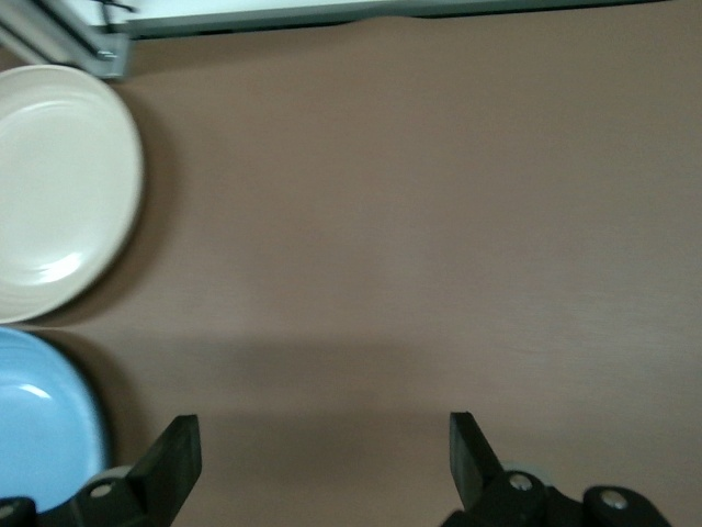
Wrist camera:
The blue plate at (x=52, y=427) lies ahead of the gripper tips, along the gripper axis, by 12 centimeters.
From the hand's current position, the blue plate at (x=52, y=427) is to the left.
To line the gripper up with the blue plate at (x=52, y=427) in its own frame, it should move 20 centimeters left and 7 centimeters down.
